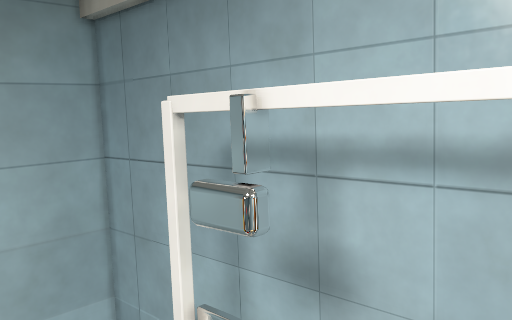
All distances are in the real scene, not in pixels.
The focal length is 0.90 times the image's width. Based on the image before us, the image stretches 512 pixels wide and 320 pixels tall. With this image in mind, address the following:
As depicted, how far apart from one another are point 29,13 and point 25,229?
795mm

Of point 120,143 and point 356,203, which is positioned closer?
point 356,203

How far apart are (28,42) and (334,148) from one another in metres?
1.244

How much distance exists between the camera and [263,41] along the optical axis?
1.235 metres

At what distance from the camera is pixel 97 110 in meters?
1.895

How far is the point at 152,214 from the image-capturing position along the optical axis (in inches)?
67.29

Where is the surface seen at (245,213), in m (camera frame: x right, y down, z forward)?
(-0.018, 0.090, 0.779)

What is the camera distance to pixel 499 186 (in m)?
0.857

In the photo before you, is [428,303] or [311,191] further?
[311,191]

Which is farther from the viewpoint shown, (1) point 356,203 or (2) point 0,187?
(2) point 0,187

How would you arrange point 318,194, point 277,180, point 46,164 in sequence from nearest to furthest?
point 318,194
point 277,180
point 46,164

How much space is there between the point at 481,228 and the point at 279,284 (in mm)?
582

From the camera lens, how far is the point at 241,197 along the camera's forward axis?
0.781 metres

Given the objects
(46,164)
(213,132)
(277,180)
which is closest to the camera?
(277,180)

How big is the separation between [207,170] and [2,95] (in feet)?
2.665

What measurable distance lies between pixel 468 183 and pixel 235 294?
79.8 cm

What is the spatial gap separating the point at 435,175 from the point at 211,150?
706 millimetres

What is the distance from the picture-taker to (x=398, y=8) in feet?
3.150

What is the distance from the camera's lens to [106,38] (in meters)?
1.816

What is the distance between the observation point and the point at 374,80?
68.9 centimetres

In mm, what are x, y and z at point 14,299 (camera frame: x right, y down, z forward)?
(-888, 513, 1700)

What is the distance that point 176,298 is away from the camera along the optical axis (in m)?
1.112

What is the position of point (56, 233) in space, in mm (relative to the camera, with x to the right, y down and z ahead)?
(-776, 286, 1799)
